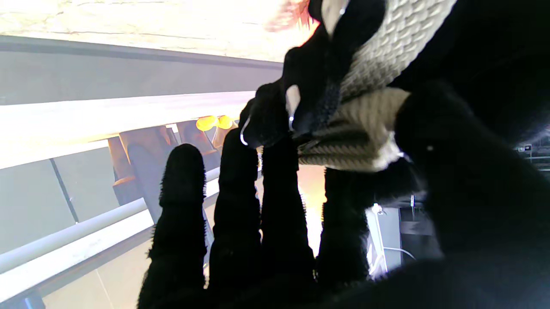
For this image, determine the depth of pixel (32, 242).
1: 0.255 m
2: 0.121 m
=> 1
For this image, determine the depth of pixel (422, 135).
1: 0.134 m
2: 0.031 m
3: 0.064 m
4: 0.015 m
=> 3
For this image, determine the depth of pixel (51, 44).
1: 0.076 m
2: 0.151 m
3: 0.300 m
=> 3
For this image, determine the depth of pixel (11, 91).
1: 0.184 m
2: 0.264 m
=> 2
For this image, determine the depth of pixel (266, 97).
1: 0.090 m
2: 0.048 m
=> 1
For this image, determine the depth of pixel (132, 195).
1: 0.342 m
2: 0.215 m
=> 1
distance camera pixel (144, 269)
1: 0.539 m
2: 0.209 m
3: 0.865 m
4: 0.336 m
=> 4
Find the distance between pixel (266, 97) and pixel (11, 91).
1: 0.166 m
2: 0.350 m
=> 2
